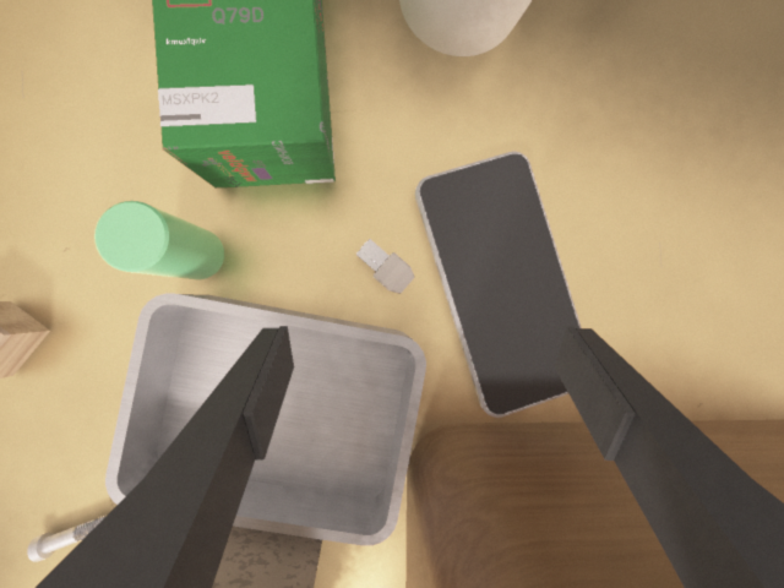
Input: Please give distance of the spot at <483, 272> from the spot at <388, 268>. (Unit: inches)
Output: 2
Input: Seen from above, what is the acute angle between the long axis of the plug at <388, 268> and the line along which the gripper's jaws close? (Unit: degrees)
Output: 41
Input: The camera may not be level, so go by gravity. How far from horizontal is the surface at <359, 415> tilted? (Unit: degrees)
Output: 0
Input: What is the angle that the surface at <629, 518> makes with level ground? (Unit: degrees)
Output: 90
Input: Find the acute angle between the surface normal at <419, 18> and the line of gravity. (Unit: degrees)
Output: 85
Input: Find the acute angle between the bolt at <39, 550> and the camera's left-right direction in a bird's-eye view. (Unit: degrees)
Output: 20
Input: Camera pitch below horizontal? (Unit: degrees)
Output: 86
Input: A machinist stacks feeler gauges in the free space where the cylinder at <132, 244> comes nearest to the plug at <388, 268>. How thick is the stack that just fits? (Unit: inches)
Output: 3
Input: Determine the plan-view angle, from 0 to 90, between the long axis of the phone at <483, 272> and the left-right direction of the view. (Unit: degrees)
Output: 72
